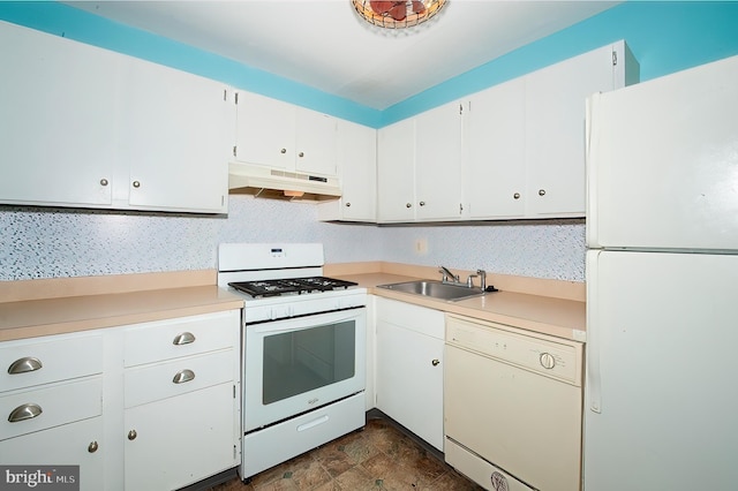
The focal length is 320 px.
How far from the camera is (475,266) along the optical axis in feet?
7.63

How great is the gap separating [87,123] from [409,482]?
2445 millimetres

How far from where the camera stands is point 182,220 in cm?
204

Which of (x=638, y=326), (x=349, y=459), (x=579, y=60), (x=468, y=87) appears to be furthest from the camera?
(x=468, y=87)

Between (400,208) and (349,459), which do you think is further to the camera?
(400,208)

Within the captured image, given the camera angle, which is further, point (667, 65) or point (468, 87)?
point (468, 87)

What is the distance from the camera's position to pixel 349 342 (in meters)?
2.07

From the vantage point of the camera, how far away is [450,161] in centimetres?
212

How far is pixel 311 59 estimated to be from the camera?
2.17 meters

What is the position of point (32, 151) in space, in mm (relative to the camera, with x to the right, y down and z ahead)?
(-1508, -422, 1415)

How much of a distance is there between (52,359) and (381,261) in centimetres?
235

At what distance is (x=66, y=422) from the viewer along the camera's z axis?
124cm

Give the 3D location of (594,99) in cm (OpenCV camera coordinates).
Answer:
(81, -52, 113)

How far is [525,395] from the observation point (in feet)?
4.58

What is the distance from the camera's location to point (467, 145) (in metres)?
2.01

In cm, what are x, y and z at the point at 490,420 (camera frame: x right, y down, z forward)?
(59, 84, 153)

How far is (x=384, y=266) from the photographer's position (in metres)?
3.08

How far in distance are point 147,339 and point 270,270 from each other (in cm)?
101

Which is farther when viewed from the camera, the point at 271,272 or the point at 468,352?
the point at 271,272

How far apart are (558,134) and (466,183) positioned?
570 mm

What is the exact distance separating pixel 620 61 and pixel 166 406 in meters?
2.58

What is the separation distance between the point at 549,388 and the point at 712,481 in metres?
0.47

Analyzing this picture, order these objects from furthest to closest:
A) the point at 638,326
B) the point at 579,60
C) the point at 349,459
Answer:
the point at 349,459, the point at 579,60, the point at 638,326
